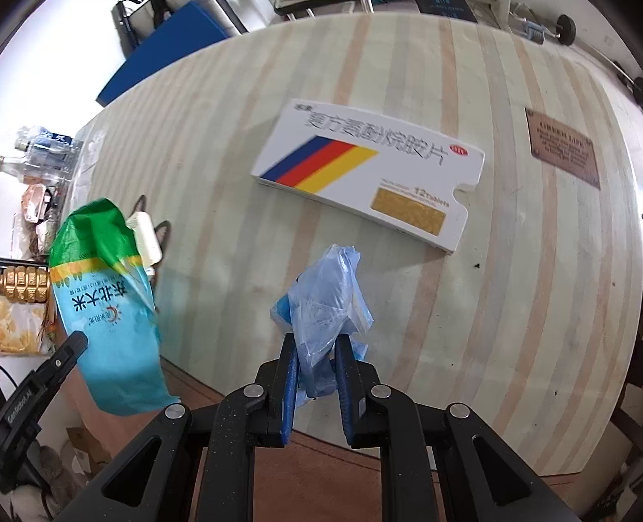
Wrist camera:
(1) distance from camera to the crumpled pale-blue plastic bag at (327, 297) in mm?
Solution: 107
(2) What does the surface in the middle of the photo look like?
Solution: It is a rounded tabletop with pale beige, grey and brownish stripes.
(3) What's the z-distance of the spot at pixel (374, 117) from the camera in mm?
Solution: 148
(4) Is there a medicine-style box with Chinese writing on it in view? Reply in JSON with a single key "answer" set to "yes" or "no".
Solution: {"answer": "yes"}
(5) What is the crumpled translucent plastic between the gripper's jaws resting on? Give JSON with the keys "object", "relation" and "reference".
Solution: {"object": "crumpled translucent plastic", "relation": "on", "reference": "striped table"}
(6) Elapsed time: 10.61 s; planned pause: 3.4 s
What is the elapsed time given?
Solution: The elapsed time is 10.61 s.
(7) Next, the distance between the crumpled pale-blue plastic bag at (327, 297) and the white tablet box at (368, 171). I need it in mm.
Solution: 82
(8) Tell me the distance between the spot at pixel (231, 110) and the striped table at (218, 167). I need it in mm.
Solution: 63
